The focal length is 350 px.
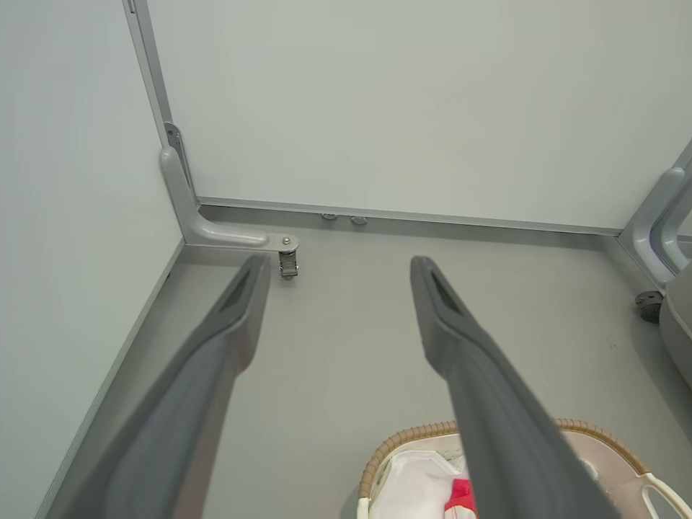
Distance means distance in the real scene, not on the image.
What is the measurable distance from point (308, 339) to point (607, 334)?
1.881ft

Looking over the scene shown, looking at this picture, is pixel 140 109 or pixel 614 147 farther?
pixel 614 147

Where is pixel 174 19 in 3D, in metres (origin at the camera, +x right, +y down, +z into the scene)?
(-0.274, -0.385, 0.552)

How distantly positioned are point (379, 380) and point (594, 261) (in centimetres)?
62.8

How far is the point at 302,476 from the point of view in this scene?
0.46 metres

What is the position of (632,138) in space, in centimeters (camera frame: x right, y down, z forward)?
(53.6, -22.6, 66.6)

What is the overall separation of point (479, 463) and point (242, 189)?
0.76 meters

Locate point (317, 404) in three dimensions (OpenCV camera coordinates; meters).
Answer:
(-0.044, 0.225, 0.534)

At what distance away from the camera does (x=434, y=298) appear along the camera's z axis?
0.334ft

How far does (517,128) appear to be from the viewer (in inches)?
26.07

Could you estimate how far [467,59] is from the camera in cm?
58.7

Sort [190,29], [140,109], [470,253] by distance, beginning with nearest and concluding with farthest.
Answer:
[140,109] → [190,29] → [470,253]

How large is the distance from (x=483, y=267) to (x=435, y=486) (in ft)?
1.71

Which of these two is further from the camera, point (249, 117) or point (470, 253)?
point (470, 253)

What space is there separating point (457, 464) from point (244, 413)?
1.000ft

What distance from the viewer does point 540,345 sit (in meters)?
0.65

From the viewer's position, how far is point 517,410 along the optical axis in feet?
0.23

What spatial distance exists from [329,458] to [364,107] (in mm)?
580

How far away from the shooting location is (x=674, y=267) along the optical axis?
2.404ft

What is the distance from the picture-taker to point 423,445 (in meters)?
0.38

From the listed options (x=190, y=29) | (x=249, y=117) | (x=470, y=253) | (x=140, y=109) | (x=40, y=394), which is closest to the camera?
(x=40, y=394)

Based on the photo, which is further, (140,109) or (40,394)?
(140,109)

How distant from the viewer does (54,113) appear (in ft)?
1.07
